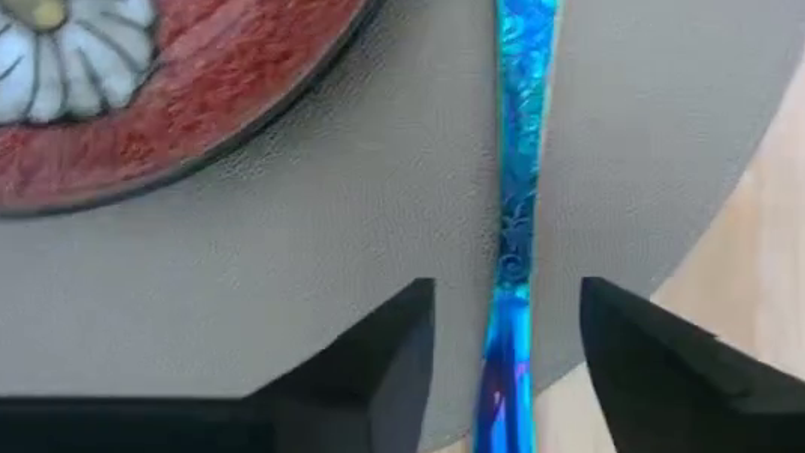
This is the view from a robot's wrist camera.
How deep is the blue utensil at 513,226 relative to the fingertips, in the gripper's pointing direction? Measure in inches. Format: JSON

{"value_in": 1.2}

